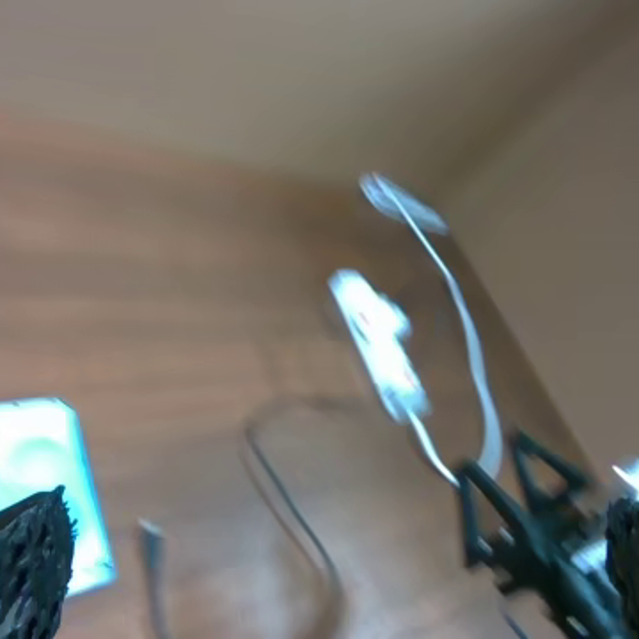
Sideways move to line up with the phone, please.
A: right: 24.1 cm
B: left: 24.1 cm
B
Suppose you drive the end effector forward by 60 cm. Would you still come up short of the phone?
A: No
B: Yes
A
